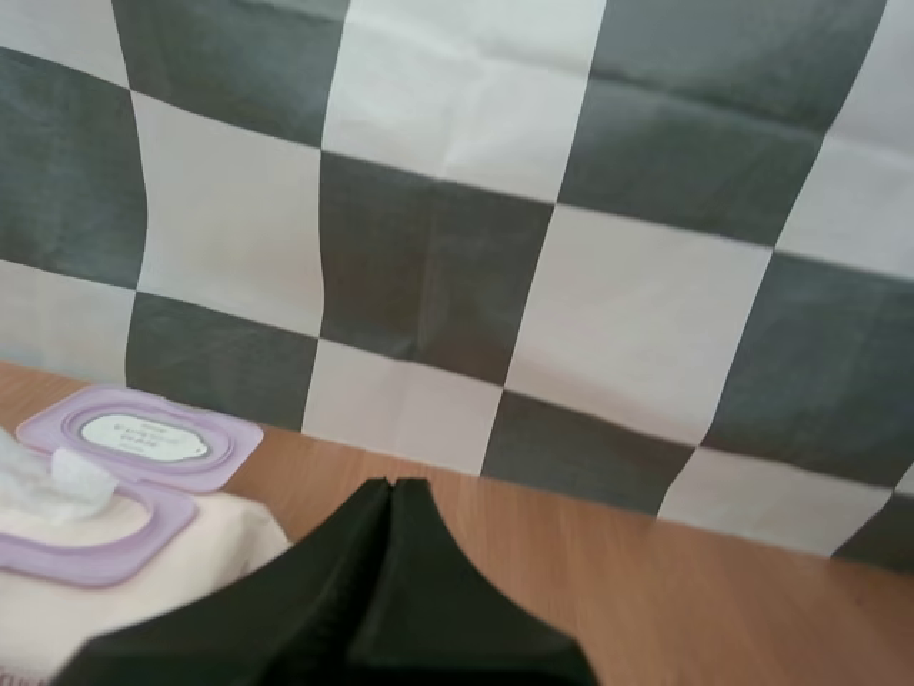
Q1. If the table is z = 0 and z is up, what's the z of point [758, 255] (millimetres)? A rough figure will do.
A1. roughly 231 mm

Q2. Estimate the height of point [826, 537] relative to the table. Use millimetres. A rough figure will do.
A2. roughly 20 mm

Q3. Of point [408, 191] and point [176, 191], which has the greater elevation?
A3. point [408, 191]

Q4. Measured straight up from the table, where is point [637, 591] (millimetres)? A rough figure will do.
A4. roughly 0 mm

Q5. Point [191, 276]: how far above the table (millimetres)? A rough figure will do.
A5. roughly 109 mm

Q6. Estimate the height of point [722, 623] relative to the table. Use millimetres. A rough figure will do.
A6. roughly 0 mm

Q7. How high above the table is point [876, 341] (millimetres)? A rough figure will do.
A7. roughly 193 mm

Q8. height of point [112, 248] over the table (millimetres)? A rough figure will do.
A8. roughly 117 mm

